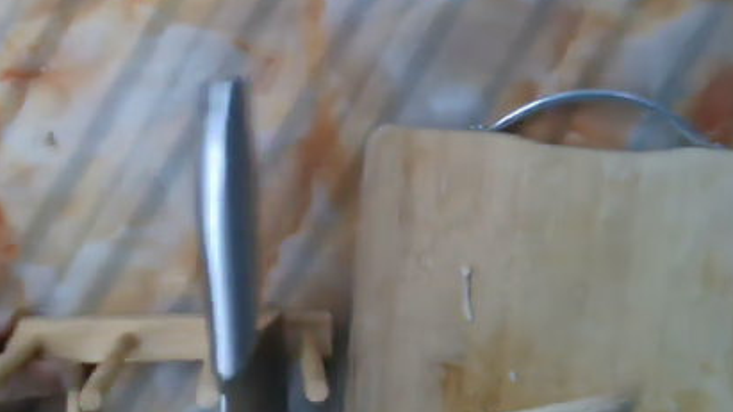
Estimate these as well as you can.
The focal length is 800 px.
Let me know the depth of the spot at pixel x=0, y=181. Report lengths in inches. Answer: Somewhere near 15.3 inches.
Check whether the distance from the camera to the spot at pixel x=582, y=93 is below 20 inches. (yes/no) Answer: yes
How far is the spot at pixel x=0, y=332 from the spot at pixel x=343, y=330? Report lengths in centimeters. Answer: Close to 16.3 centimeters.
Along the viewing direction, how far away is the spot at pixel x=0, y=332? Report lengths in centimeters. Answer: The depth is 35.2 centimeters.
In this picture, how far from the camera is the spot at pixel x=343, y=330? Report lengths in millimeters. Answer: Its depth is about 416 millimeters.
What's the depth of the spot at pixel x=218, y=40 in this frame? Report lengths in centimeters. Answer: Somewhere near 39.6 centimeters.
